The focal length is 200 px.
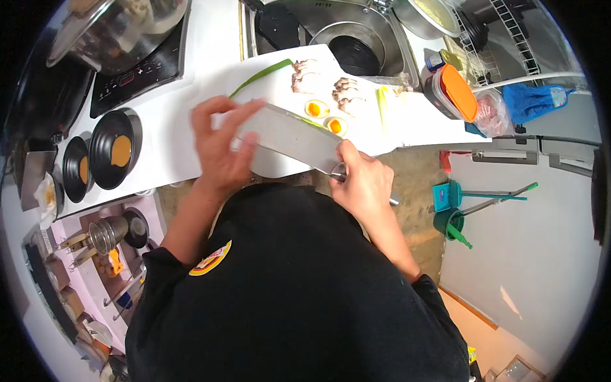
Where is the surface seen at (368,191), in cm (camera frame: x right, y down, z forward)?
(8.3, 0.0, 25.6)

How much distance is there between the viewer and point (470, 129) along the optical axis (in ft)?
1.573

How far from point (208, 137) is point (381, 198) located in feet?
0.753

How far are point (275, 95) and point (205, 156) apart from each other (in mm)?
234

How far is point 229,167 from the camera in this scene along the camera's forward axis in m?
0.203

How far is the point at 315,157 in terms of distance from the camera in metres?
0.296

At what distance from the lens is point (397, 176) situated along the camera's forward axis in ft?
4.848

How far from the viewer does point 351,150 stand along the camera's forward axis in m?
0.256

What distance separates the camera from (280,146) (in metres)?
0.284

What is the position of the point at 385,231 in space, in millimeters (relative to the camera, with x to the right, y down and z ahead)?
(117, 59, 270)

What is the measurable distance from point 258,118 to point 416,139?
1.314 feet

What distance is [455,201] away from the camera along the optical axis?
4.574 feet

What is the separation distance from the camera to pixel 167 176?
34.3cm

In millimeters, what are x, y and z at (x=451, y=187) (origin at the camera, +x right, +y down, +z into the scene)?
(1283, -37, 1407)

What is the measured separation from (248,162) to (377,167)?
0.541 ft

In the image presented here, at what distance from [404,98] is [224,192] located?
471 millimetres

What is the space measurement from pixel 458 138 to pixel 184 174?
2.502 feet

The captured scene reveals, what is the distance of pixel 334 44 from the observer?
18.83 inches
